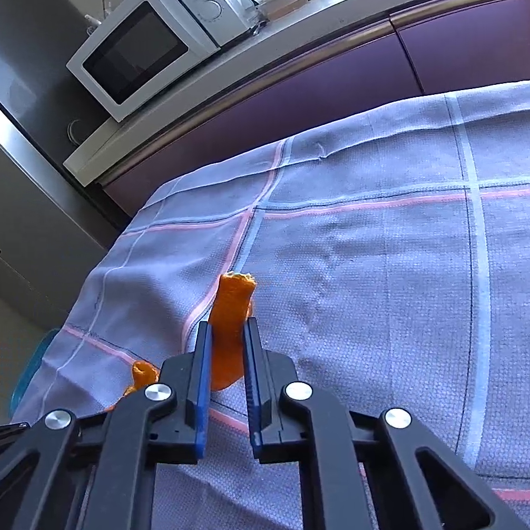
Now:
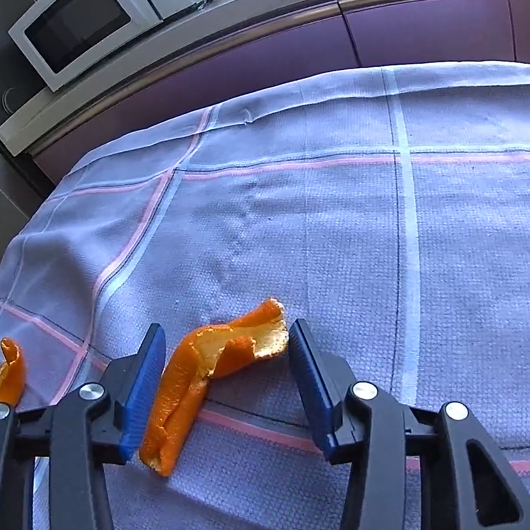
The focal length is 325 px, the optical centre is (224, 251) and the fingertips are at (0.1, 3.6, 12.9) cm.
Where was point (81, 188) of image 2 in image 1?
[159, 224]
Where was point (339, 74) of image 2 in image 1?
[405, 104]
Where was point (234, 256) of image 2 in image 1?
[320, 299]
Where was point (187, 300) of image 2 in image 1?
[276, 340]
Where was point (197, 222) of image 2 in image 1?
[282, 262]
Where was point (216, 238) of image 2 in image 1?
[301, 280]
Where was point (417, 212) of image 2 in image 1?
[488, 251]
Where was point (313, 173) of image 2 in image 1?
[390, 212]
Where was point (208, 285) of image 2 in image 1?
[296, 327]
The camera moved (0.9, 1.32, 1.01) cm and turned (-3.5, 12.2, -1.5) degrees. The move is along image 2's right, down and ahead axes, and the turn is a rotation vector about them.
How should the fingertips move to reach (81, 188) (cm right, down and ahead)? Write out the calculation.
In image 1: (159, 224)
Lens distortion: too large to triangulate
Depth ≈ 31.7 cm
Right of the camera ≈ -15.2 cm
Down from the camera ≈ -6.7 cm
From the fingertips = (right, down, depth) − fingertips = (-15.2, -6.7, 31.7) − (0.1, 3.6, 12.9) = (-15.3, -10.3, 18.8) cm
Between the fingers? no
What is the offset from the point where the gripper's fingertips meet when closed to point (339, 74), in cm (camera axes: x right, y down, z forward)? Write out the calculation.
In image 1: (405, 104)
Lens distortion: too large to triangulate
Depth ≈ 21.8 cm
Right of the camera ≈ 9.2 cm
Down from the camera ≈ -14.1 cm
From the fingertips = (right, down, depth) − fingertips = (9.2, -14.1, 21.8) − (0.1, 3.6, 12.9) = (9.1, -17.7, 8.9) cm
Between the fingers? no
